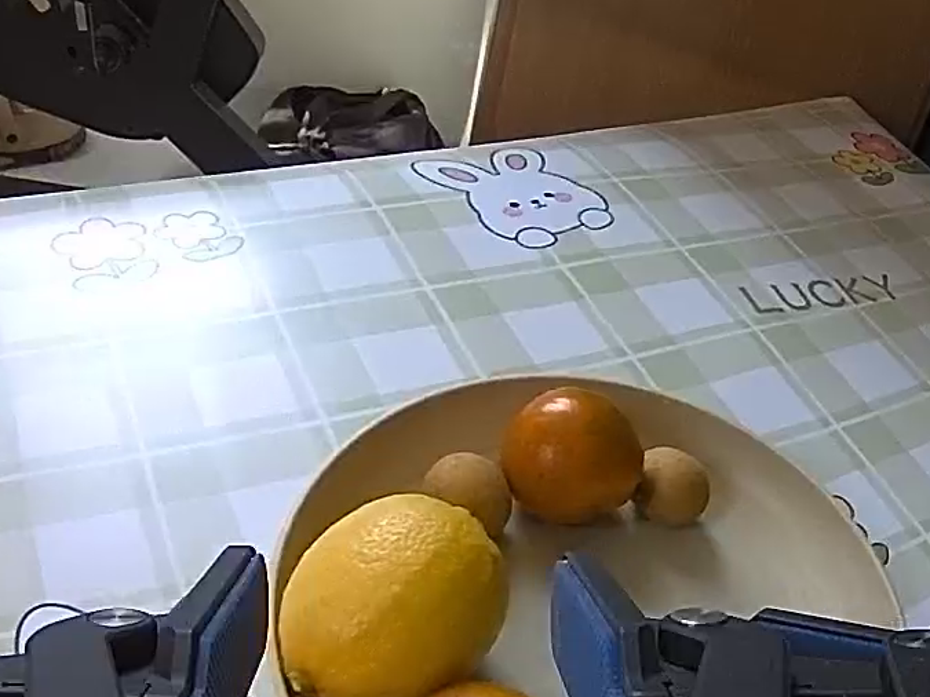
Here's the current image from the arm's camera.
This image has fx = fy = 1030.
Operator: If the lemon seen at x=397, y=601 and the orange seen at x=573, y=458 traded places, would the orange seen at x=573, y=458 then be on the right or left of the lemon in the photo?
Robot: left
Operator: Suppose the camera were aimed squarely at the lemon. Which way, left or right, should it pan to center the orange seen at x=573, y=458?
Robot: right
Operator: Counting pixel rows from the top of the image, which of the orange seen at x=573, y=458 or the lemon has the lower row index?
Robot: the orange
